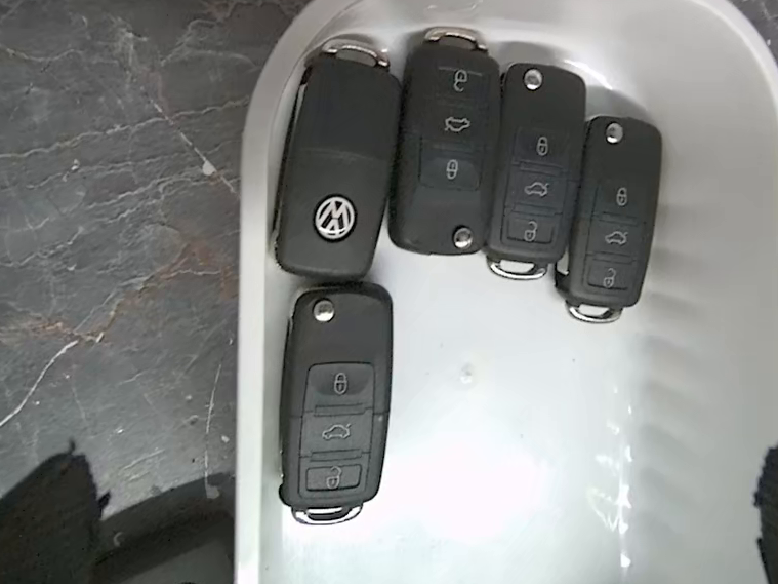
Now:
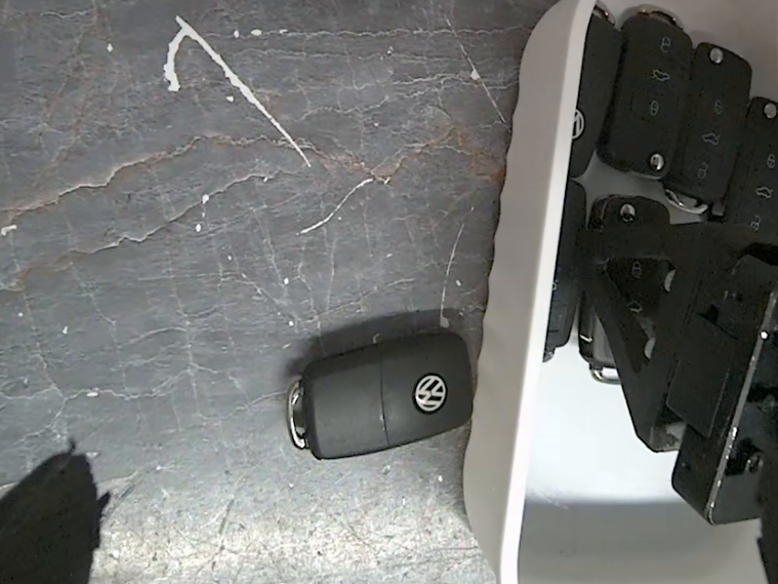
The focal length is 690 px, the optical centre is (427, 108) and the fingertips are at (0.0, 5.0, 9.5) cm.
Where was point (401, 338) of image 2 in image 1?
[147, 535]
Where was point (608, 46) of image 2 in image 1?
[379, 100]
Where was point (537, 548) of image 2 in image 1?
out of view
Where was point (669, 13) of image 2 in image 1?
[467, 34]
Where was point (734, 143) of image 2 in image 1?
[572, 182]
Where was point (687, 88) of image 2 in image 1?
[495, 133]
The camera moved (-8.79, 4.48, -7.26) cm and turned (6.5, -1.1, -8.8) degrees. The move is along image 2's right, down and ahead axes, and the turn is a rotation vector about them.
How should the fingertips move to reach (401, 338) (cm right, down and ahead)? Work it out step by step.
Match in image 1: (147, 535)
Lens distortion: small
Without the rotation = (147, 535) rotated by (-6.5, 1.1, 8.8) degrees = (69, 595)
Shift in x = 69 - 401 = -332 px
Pixels from centre = 69 - 427 = -358 px
Depth = (focal length * move right - pixels from centre * move ahead) / shift = (690 * (-8.79) - (-358) * (-7.26)) / (-332) = (-6065.1 - 2599.08) / (-332) = -8664.18 / (-332) = 26.1 cm
Right of the camera ≈ -1.0 cm
Down from the camera ≈ 8.1 cm
From the fingertips = (right, down, depth) - fingertips = (-1.0, 8.1, 26.1) - (0.0, 5.0, 9.5) = (-1.0, 3.1, 16.6) cm
Between the fingers? no
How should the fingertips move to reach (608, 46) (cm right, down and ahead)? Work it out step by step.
Match in image 1: (379, 100)
Lens distortion: small
Without the rotation = (379, 100) rotated by (-6.5, 1.1, 8.8) degrees = (388, 172)
Shift in x = 388 - 608 = -220 px
Pixels from centre = 388 - 427 = -39 px
Depth = (focal length * move right - pixels from centre * move ahead) / shift = (690 * (-8.79) - (-39) * (-7.26)) / (-220) = (-6065.1 - 283.14) / (-220) = -6348.24 / (-220) = 28.9 cm
Right of the camera ≈ 7.6 cm
Down from the camera ≈ -2.4 cm
From the fingertips = (right, down, depth) - fingertips = (7.6, -2.4, 28.9) - (0.0, 5.0, 9.5) = (7.6, -7.4, 19.4) cm
Between the fingers? no
